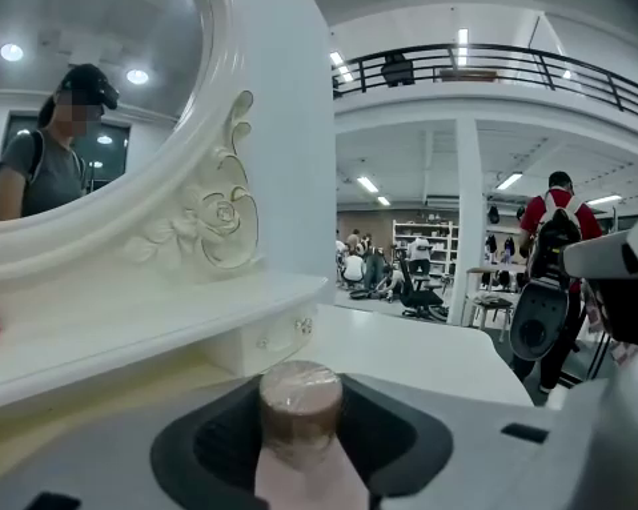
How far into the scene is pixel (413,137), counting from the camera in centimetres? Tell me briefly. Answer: The camera is separated from pixel (413,137) by 260.8 centimetres.
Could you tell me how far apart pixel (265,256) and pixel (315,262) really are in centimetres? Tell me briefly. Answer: The distance from pixel (265,256) to pixel (315,262) is 25.8 centimetres.
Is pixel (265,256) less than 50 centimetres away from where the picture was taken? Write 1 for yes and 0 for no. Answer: 1
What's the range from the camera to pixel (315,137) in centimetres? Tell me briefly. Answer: The camera sees pixel (315,137) at a depth of 59.3 centimetres.
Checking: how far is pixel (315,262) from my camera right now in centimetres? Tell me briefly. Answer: Measured from the camera, pixel (315,262) is 61.5 centimetres away.
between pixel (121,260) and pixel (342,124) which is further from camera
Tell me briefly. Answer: Of the pair pixel (121,260) and pixel (342,124), the one farther out is pixel (342,124).
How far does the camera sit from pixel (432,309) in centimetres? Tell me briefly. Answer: The distance between the lens and pixel (432,309) is 276.0 centimetres.
